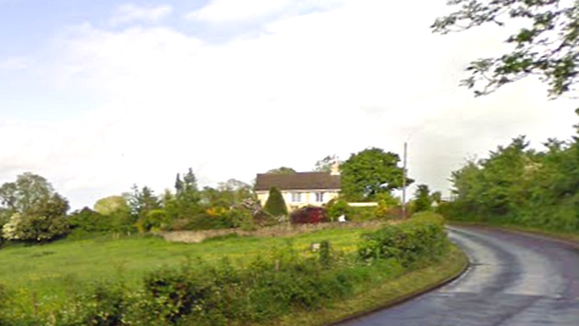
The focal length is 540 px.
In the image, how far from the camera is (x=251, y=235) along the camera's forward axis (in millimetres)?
45791

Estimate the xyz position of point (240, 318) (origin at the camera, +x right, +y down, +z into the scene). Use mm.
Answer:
(-918, 2923, 9942)

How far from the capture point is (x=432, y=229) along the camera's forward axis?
1992 cm

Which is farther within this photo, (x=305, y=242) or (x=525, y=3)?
(x=305, y=242)

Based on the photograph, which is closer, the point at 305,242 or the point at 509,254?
the point at 509,254

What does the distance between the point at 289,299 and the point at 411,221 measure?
12357 millimetres

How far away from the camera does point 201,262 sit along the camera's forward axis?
10142 millimetres

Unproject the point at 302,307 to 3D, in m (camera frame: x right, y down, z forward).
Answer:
(0.27, 3.12, 11.50)

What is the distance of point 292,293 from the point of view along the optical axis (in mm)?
11079

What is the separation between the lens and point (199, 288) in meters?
9.19

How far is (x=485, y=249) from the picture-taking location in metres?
27.3

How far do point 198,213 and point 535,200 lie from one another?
28.9 metres

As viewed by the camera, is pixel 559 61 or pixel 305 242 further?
pixel 305 242

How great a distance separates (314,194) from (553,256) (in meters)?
55.5

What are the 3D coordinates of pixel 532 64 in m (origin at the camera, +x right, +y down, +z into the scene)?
(3.56, -1.44, 8.01)

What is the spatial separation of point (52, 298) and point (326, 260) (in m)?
7.43

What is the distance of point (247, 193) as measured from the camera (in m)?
67.4

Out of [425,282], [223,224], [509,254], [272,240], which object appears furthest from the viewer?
[223,224]

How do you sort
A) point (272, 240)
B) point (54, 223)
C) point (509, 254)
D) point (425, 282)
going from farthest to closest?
point (54, 223) → point (272, 240) → point (509, 254) → point (425, 282)

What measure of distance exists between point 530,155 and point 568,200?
13.7 m

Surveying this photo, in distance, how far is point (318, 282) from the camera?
39.3ft

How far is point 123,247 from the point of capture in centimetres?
4712

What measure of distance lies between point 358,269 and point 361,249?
2273mm
